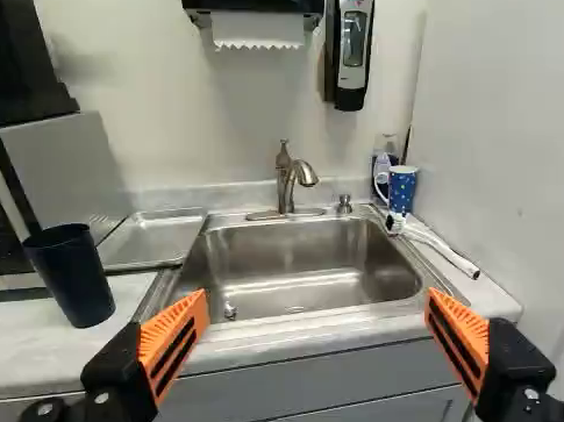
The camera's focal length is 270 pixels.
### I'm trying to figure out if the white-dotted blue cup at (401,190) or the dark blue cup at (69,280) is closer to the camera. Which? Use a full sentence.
Of the white-dotted blue cup at (401,190) and the dark blue cup at (69,280), the one in front from the camera's view is the dark blue cup.

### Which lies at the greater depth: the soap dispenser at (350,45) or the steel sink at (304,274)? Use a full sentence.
Between the soap dispenser at (350,45) and the steel sink at (304,274), the object deeper in the scene is the steel sink.

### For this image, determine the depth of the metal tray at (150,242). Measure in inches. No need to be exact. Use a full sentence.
The estimated depth of the metal tray at (150,242) from the camera is 27 inches.

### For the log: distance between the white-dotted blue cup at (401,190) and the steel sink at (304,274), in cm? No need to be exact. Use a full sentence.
The Euclidean distance from the white-dotted blue cup at (401,190) to the steel sink at (304,274) measures 39 centimetres.

